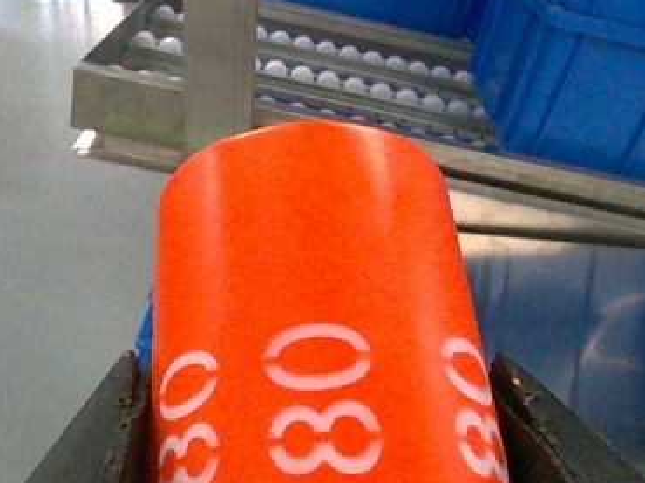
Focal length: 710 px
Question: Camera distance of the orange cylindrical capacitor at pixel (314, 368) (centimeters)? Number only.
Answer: 7.8

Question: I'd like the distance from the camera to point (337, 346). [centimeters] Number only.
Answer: 7.9

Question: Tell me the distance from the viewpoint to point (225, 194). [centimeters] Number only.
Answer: 9.3

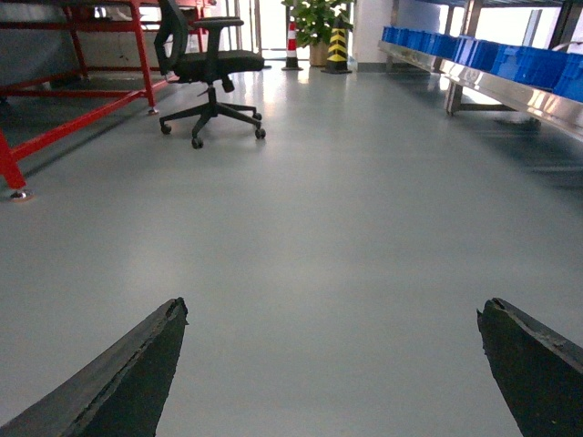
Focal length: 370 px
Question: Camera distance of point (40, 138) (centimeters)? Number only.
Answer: 164.3

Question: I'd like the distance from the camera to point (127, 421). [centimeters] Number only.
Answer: 7.6

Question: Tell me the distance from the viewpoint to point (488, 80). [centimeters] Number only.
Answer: 181.2

